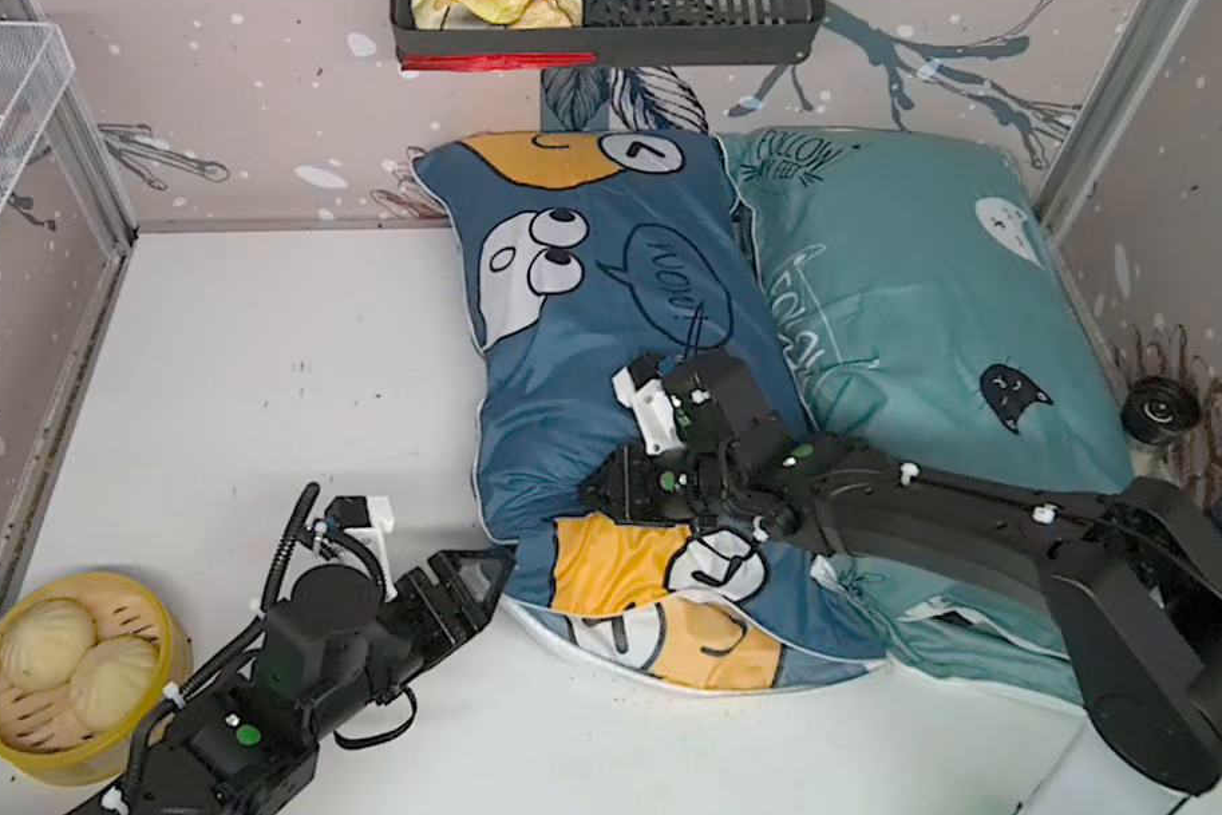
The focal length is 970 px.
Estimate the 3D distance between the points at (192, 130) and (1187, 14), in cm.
110.8
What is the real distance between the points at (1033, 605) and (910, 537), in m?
0.081
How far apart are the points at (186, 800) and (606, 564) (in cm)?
39.7
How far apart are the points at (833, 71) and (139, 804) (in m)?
0.980
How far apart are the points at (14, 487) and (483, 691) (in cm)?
56.7
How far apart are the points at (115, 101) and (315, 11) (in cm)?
27.4
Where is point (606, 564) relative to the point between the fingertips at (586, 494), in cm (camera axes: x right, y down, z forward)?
1.5, 5.3, -4.1
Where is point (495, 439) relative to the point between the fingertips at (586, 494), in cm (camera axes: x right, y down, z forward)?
-8.5, -4.5, 4.0
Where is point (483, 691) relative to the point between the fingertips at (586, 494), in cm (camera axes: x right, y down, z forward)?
-9.3, 16.9, -2.9
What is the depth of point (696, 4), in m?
1.082
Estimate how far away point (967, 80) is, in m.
1.140
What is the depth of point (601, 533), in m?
0.861
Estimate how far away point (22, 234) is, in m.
1.078
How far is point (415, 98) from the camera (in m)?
1.148
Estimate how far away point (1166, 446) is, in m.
0.927
